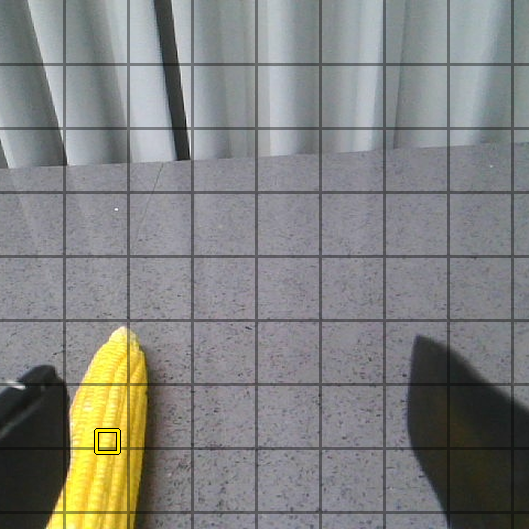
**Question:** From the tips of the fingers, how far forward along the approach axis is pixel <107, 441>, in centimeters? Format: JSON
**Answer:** {"estimate_cm": 15.0}

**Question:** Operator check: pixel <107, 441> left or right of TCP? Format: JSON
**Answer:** {"estimate": "left"}

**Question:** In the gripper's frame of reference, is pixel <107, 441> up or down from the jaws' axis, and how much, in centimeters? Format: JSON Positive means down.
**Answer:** {"down_cm": 13.6}

